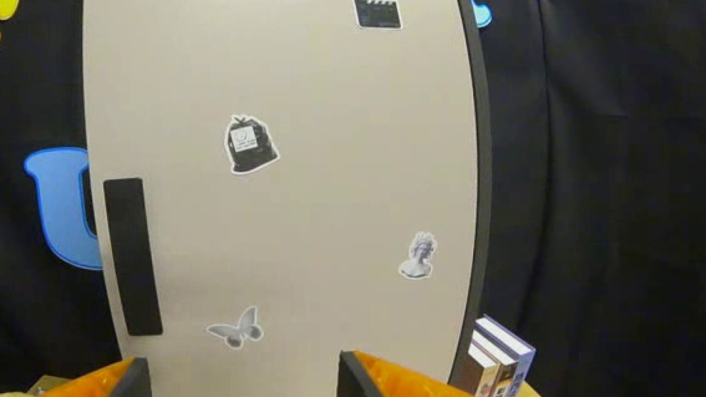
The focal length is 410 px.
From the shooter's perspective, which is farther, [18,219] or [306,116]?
[18,219]

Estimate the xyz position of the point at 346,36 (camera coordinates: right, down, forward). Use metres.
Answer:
(0.002, -0.152, 0.315)

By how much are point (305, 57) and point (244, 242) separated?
17.6 cm

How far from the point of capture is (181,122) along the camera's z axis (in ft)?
0.92

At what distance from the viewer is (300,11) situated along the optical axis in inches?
11.74

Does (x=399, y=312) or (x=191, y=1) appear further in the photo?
(x=399, y=312)

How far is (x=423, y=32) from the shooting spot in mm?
339

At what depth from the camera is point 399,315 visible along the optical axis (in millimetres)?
381

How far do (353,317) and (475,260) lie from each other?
13.9 cm

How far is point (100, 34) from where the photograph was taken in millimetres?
244

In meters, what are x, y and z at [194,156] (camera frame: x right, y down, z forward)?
(-0.118, -0.037, 0.288)

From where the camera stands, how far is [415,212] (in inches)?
14.30

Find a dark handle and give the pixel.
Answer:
(132, 256)

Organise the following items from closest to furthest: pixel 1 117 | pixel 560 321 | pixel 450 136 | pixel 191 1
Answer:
1. pixel 191 1
2. pixel 450 136
3. pixel 1 117
4. pixel 560 321

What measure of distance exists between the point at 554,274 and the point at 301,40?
110.3cm

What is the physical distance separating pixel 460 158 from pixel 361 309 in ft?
0.59

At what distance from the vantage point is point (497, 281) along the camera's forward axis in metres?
1.12

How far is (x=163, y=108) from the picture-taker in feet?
0.90
